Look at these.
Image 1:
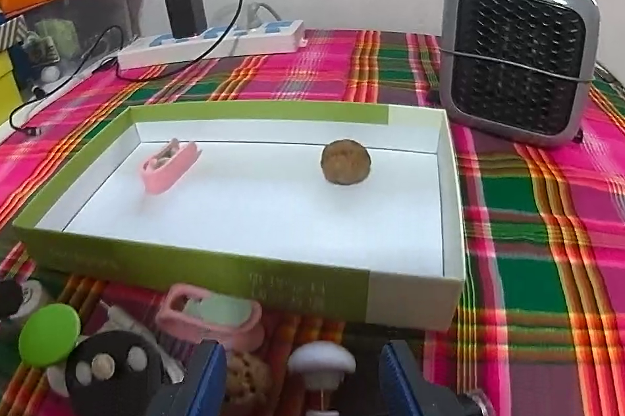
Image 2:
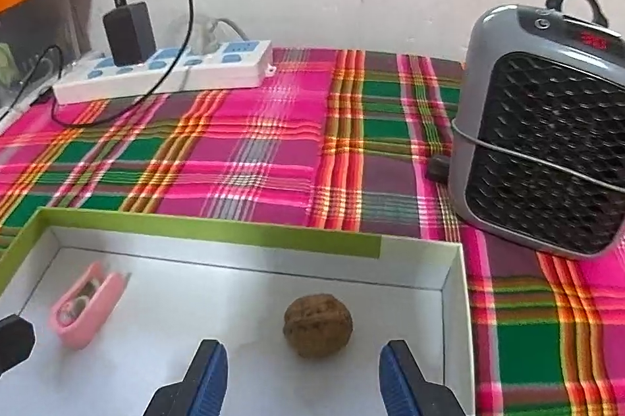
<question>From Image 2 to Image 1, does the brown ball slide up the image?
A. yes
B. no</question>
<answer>A.</answer>
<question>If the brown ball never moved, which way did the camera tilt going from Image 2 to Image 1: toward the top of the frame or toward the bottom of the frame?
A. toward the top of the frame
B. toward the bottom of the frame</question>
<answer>B.</answer>
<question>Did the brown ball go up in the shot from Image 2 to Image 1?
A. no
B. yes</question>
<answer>B.</answer>
